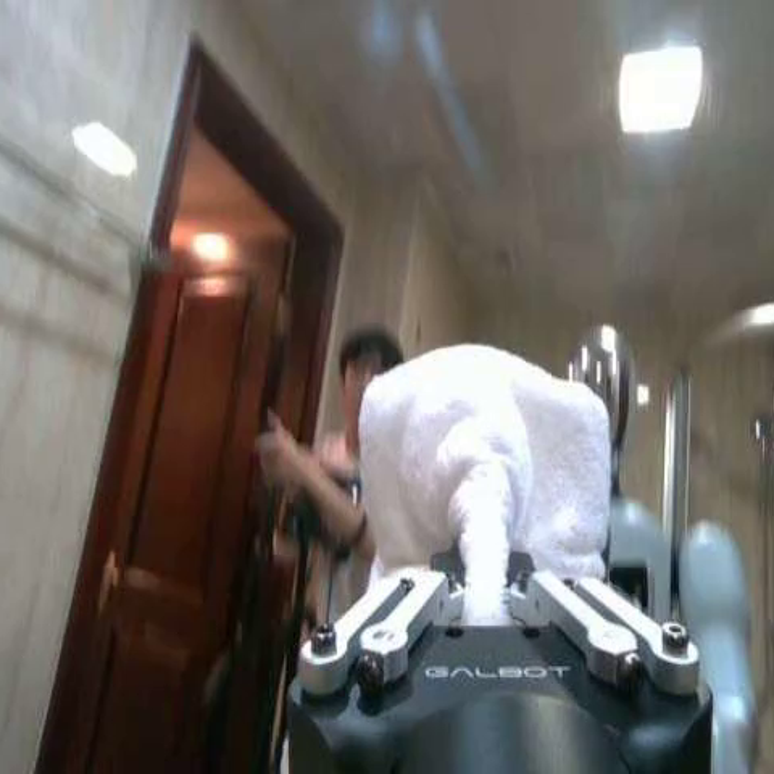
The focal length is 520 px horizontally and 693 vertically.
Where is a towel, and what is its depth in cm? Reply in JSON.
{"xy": [484, 461], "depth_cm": 18.5}
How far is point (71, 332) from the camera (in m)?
1.095
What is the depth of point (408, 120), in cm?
182.9
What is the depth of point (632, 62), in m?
1.500
